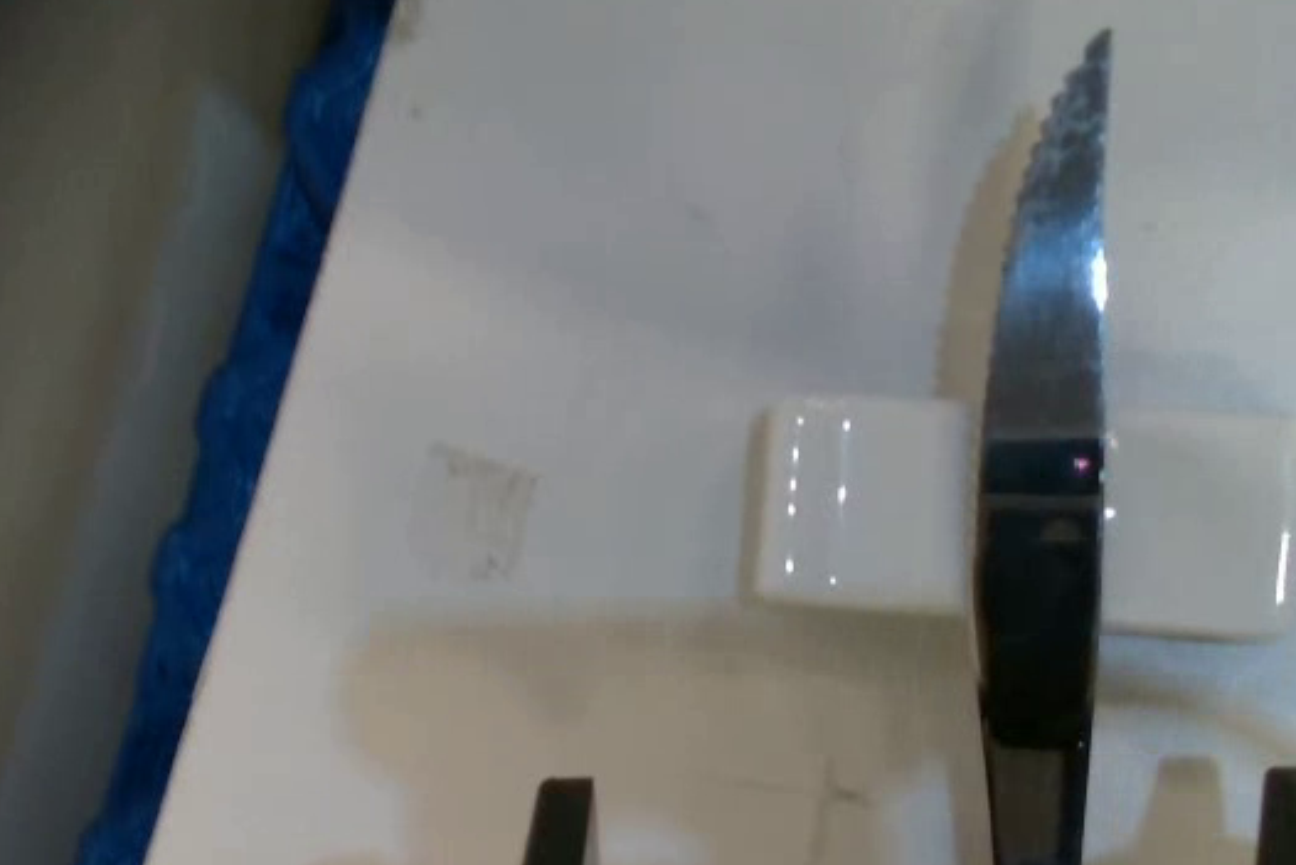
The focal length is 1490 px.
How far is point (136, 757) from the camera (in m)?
0.483
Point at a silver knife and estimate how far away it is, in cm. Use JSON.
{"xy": [1043, 447], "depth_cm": 19.8}
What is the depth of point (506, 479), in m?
0.242
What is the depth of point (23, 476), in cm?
42.9
